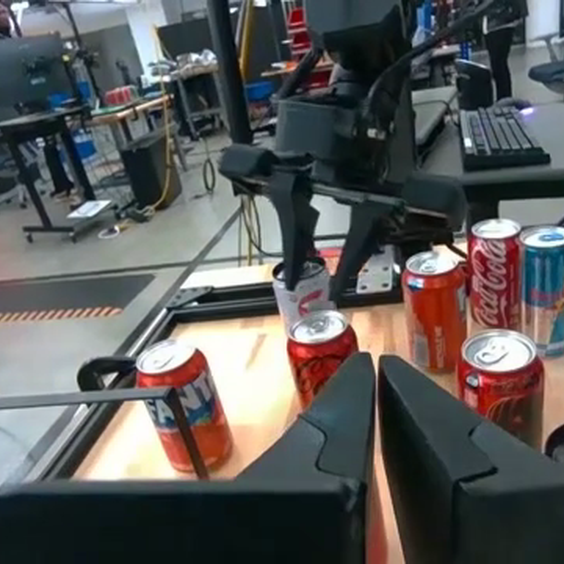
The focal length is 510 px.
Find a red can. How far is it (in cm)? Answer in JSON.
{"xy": [321, 343], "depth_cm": 43.8}
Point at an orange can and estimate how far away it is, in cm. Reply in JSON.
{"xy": [434, 279], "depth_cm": 51.7}
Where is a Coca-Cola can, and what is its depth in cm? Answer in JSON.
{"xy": [492, 245], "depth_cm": 57.0}
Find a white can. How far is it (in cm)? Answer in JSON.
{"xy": [295, 312], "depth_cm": 49.3}
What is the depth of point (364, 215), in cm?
35.8
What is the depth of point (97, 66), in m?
4.81
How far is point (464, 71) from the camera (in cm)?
183.3
